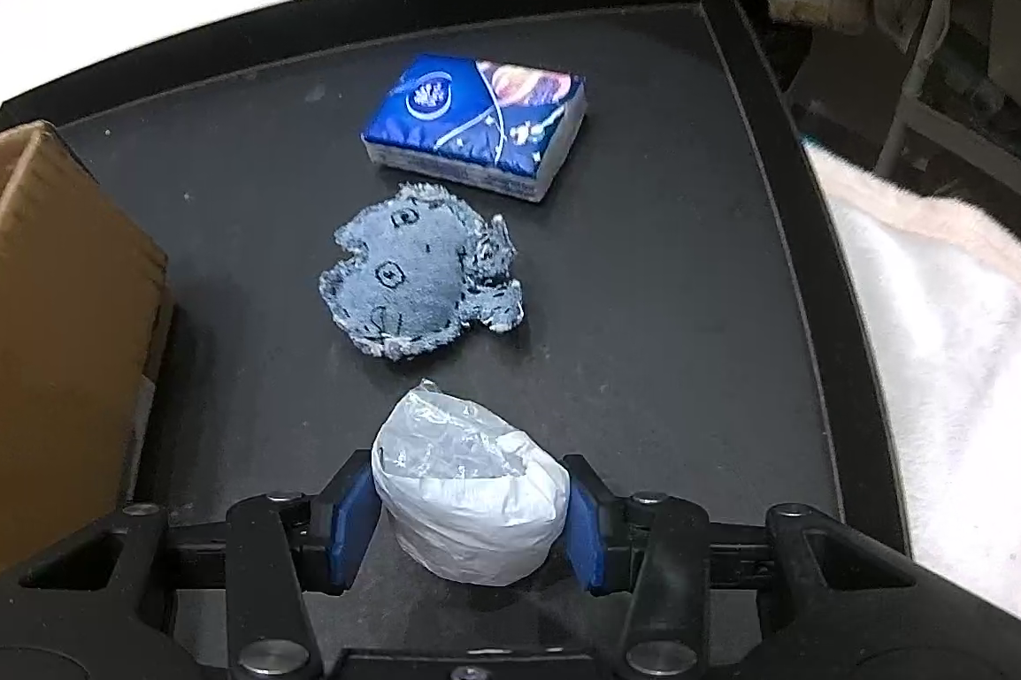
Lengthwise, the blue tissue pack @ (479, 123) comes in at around 0.076m.
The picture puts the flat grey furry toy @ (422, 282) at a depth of 0.207m.
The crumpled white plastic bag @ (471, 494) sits 0.116m from the camera.
